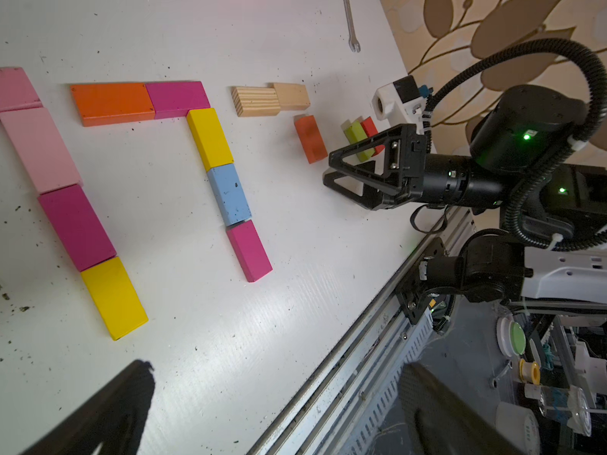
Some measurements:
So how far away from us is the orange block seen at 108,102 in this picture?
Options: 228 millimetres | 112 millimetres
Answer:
228 millimetres
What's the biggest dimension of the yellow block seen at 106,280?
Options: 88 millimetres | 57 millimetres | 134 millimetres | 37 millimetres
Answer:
57 millimetres
